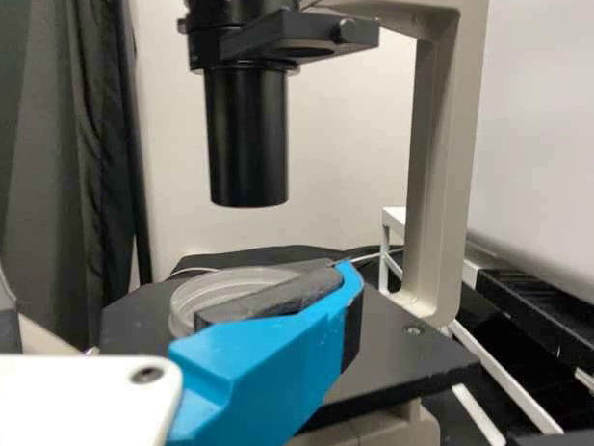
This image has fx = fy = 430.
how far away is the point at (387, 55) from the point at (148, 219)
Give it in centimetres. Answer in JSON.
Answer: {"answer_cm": 63.6}
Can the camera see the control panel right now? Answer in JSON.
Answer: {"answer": false}
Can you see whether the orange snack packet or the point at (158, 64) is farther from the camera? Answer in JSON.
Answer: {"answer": null}
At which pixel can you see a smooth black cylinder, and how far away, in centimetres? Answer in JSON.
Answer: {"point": [246, 134], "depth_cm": 20.6}
